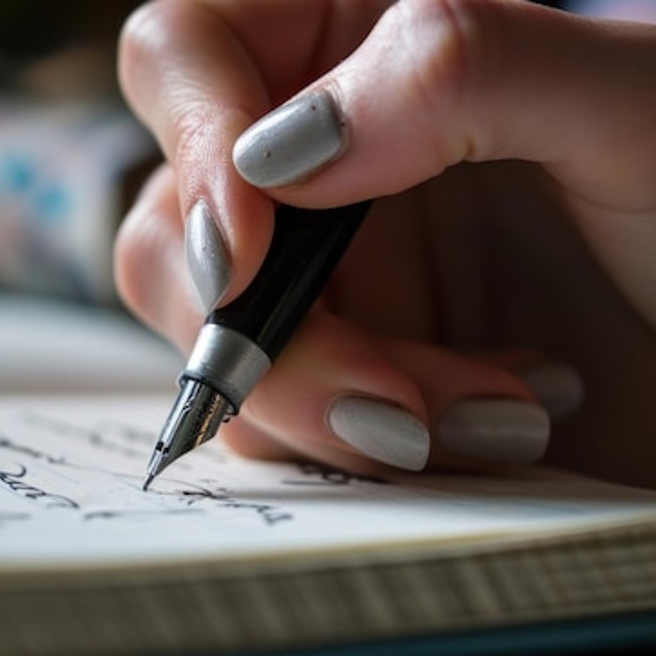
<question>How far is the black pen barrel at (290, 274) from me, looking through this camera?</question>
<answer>Approximately 27.3 cm.</answer>
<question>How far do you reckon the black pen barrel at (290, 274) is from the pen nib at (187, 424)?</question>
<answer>Approximately 2.4 cm.</answer>
